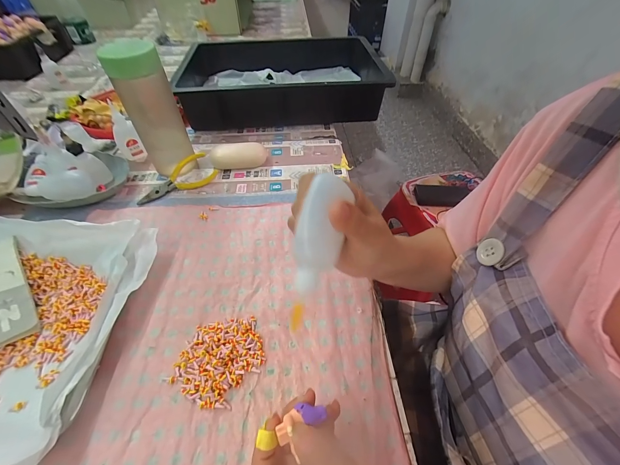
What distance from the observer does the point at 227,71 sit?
2.563ft

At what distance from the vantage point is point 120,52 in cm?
35.5

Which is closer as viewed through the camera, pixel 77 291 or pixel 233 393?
pixel 233 393

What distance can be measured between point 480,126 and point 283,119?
175.4cm

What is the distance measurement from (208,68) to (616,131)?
34.58 inches

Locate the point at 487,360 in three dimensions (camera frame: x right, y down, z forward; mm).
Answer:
(144, 104, 226)

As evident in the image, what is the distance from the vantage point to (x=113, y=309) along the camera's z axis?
0.299 m

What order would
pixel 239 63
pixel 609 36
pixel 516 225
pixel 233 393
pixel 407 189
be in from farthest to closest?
pixel 609 36, pixel 407 189, pixel 239 63, pixel 233 393, pixel 516 225

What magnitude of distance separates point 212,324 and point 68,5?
1.129 meters

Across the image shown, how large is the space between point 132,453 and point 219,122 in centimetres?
57.3

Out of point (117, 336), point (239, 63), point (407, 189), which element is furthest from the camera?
point (407, 189)

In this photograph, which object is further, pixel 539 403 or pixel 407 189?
pixel 407 189

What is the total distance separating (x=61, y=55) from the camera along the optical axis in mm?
1000

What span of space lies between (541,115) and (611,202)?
0.301 ft

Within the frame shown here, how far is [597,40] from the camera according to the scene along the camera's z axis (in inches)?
51.67

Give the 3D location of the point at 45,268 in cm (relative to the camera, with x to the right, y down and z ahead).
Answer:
(-32.4, 4.4, 34.3)

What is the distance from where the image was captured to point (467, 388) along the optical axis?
252mm

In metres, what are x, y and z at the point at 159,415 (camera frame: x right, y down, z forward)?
(-0.137, 0.167, 0.255)

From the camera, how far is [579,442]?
6.58 inches

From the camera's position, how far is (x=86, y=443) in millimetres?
244

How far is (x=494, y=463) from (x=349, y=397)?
122 millimetres

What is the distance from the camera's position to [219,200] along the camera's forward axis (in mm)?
441
